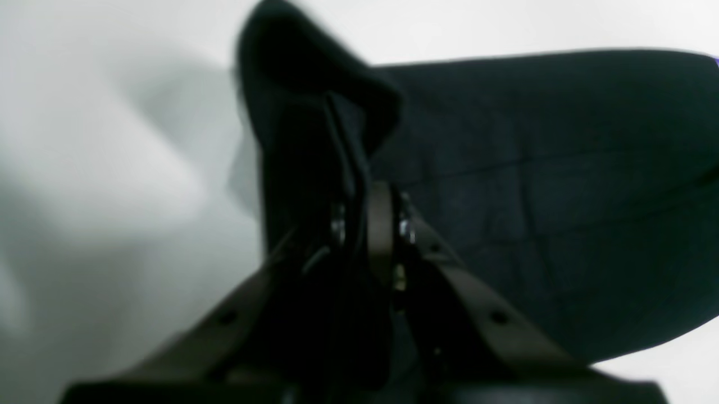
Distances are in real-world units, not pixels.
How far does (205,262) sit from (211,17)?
0.134 m

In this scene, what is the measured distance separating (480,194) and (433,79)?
0.065 metres

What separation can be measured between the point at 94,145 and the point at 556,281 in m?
0.246

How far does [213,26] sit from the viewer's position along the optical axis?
0.548 ft

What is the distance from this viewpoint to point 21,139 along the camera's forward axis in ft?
0.492

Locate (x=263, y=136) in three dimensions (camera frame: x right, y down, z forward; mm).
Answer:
(-46, -31, 139)

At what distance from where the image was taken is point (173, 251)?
149 millimetres

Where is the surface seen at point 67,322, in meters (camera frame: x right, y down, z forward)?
(-0.140, 0.055, 0.140)

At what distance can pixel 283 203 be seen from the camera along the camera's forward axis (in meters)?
0.135

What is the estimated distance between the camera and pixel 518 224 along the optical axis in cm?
15.7

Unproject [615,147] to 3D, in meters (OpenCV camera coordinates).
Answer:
(0.142, -0.033, 0.171)

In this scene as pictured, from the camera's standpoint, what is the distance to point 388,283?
99mm

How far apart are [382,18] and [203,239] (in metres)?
0.155

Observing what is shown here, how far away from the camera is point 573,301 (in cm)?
15.9

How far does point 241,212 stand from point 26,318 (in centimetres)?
10.9

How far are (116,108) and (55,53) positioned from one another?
47 mm

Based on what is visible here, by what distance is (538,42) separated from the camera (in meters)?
0.176

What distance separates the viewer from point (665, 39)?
184 mm
